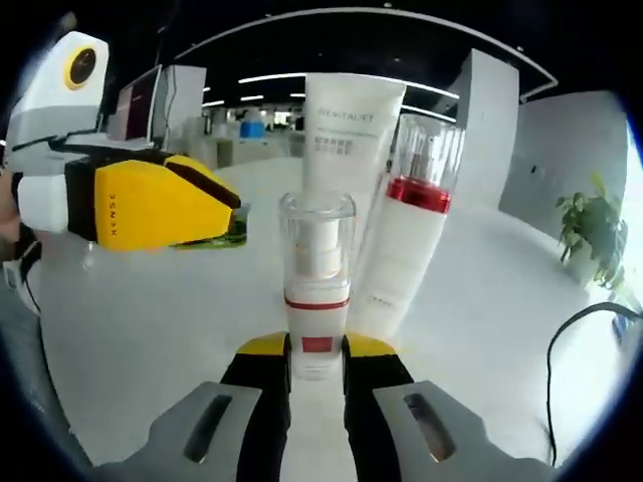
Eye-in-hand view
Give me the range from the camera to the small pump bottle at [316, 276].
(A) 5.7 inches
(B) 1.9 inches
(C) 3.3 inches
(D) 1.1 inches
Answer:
(C)
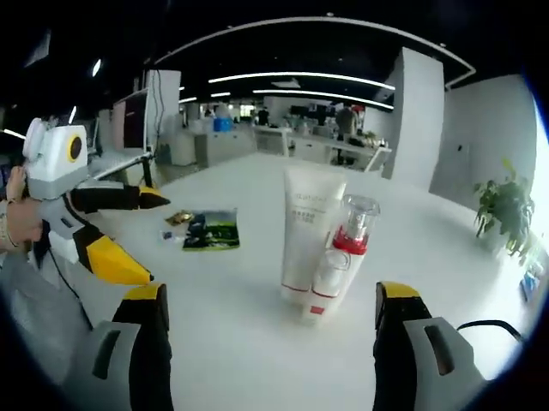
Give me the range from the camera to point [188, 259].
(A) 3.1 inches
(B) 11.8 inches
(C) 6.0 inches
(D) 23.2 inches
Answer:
(B)
